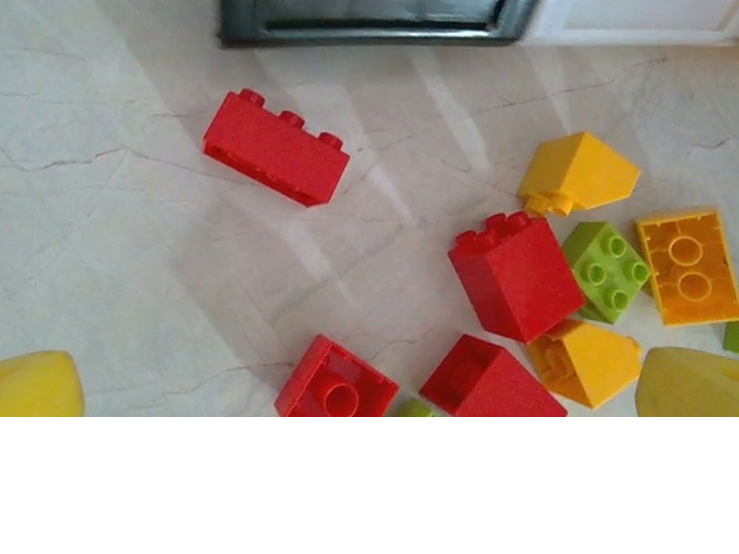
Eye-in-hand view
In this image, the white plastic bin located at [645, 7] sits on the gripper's right.
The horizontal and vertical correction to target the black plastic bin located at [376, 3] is 1 centimetre right and 4 centimetres up.
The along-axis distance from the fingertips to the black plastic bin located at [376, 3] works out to 14 centimetres.
